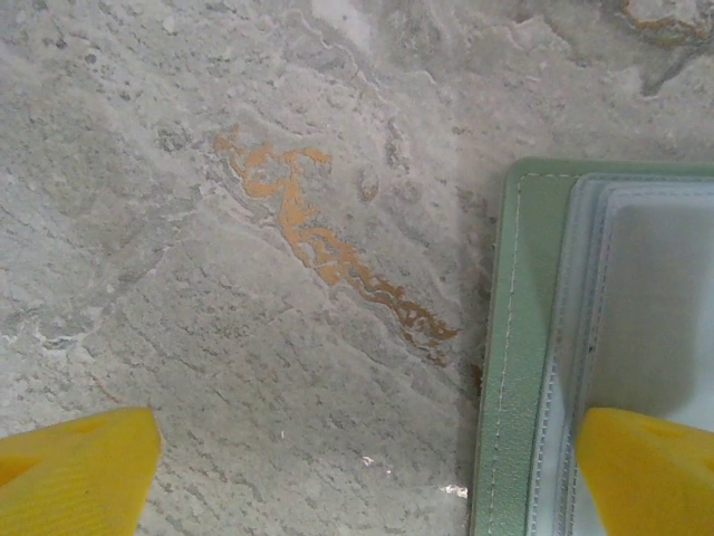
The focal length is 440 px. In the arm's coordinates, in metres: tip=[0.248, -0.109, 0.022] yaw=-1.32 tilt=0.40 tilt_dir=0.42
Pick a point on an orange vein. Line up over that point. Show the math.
Orange vein: at (335, 261)
Spot straight below the gripper: (371, 413)
Error right in the image ≈ -0.008 m
Error up in the image ≈ 0.036 m
Image right, in the arm's axes = (cos(yaw), sin(yaw)) = (cos(-1.32), sin(-1.32)) = (0.248, -0.969)
Image up, in the arm's axes = (-sin(yaw), cos(yaw)) = (0.969, 0.248)
Move = error right * image right + error up * image up = -0.008 * (0.248, -0.969) + 0.036 * (0.969, 0.248) = (0.033, 0.017) m
Target = tip + move = (0.248, -0.109) + (0.033, 0.017) = (0.281, -0.092) m
Distance to move = sqrt(0.033^2 + 0.017^2) = 0.037 m
Lined up to begin with (within 0.02 m)? 0.037 >= 0.02, so no
